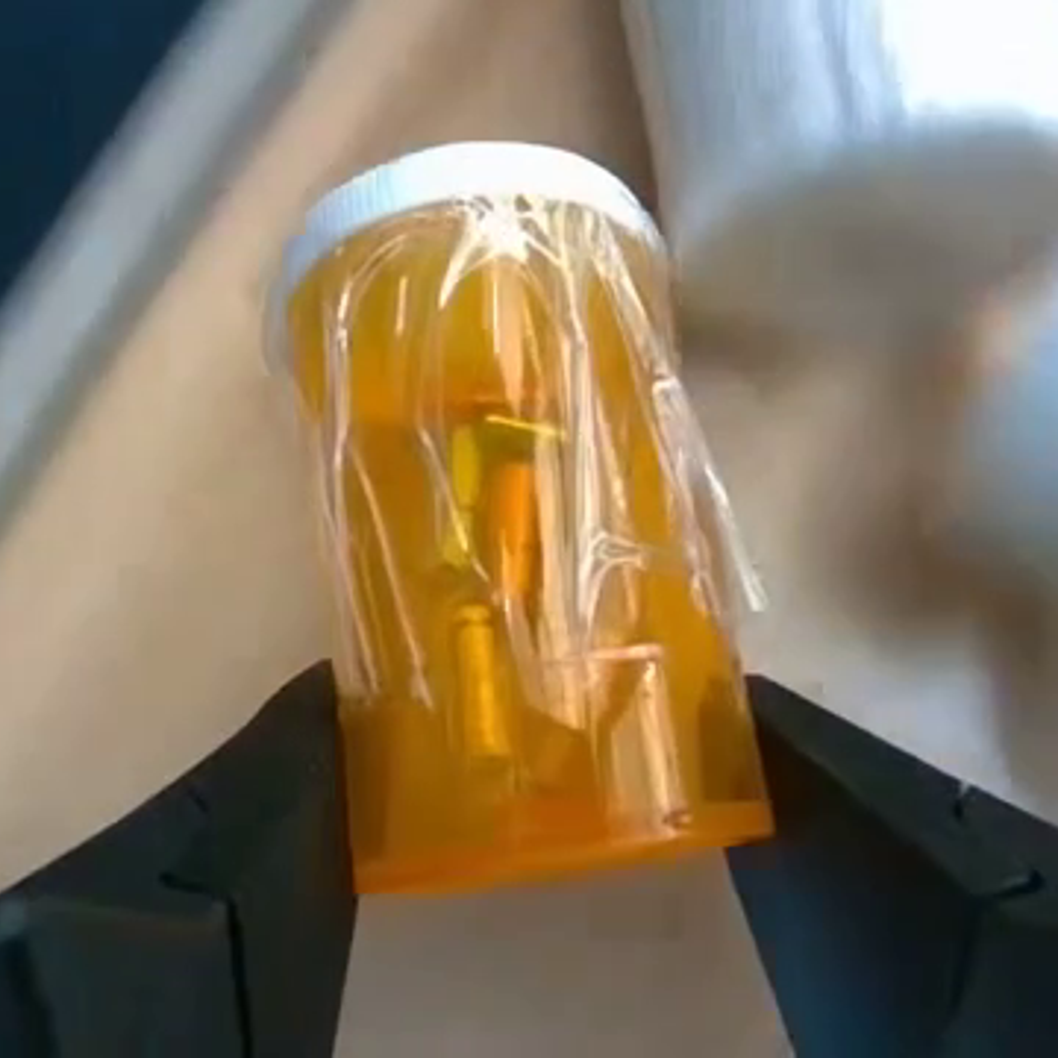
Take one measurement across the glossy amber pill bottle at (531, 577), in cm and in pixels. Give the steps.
Physical size: about 6.7 cm
Opposite edges: (461, 145), (579, 867)
Size in pixels = sqrt((579 - 461)^2 + (867 - 145)^2) = 732 px
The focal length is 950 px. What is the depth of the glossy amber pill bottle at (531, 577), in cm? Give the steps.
Depth = focal length * physical size / size in pixels = 950 * 6.7 / 732 = 8.7 cm
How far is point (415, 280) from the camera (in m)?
0.09
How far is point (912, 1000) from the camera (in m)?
0.07
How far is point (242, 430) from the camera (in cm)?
14.2
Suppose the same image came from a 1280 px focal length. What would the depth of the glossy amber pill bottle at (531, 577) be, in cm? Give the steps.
Depth = focal length * physical size / size in pixels = 1280 * 6.7 / 732 = 11.7 cm
